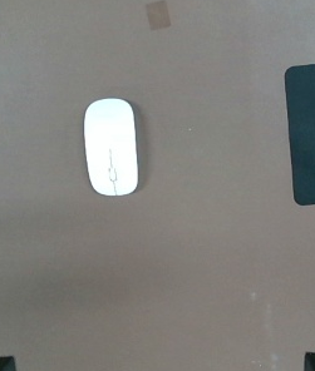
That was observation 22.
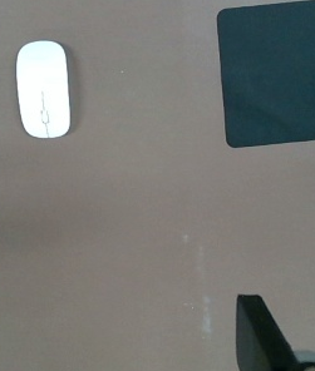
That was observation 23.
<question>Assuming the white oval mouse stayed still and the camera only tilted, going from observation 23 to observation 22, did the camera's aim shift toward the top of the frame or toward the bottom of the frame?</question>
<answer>toward the top of the frame</answer>
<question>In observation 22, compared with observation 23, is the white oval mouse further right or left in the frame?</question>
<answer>right</answer>
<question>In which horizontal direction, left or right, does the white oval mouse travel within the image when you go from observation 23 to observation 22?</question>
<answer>right</answer>
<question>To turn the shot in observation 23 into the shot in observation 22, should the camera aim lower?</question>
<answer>no</answer>
